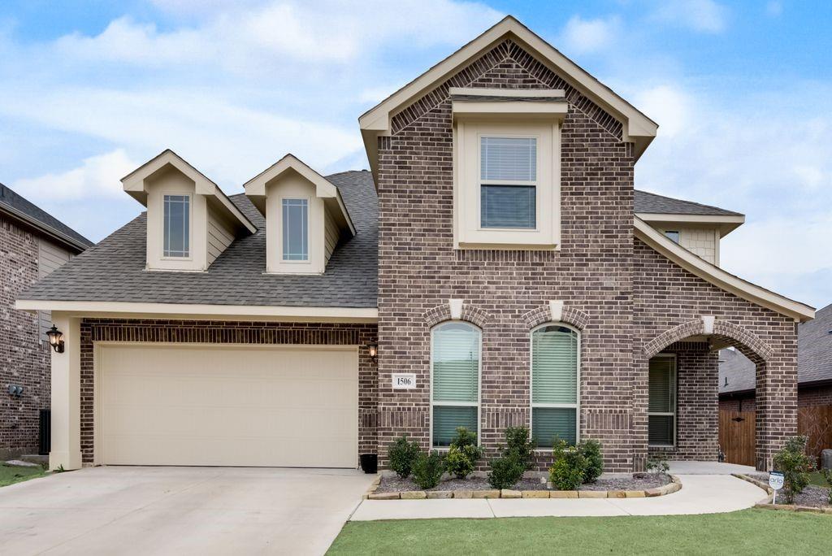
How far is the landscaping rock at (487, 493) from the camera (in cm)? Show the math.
Edges: (471, 494), (500, 494)
Real size ≈ 41.4 cm
Size in pixels = 500 - 471 = 29 px
Focal length ≈ 650 px
Distance from the camera = focal length × real size / size in pixels = 650 × 41.4 / 29 = 927.9 cm
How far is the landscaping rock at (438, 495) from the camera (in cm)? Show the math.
Edges: (426, 495), (454, 494)
Real size ≈ 39.3 cm
Size in pixels = √((454 - 426)² + (495 - 494)²) = 28 px
Distance from the camera = focal length × real size / size in pixels = 650 × 39.3 / 28 = 912.3 cm
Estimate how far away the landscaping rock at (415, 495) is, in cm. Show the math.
Edges: (400, 495), (427, 495)
Real size ≈ 36.8 cm
Size in pixels = 427 - 400 = 27 px
Distance from the camera = focal length × real size / size in pixels = 650 × 36.8 / 27 = 885.9 cm
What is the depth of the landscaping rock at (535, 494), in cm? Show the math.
Edges: (521, 494), (549, 494)
Real size ≈ 39.1 cm
Size in pixels = 549 - 521 = 28 px
Distance from the camera = focal length × real size / size in pixels = 650 × 39.1 / 28 = 907.7 cm
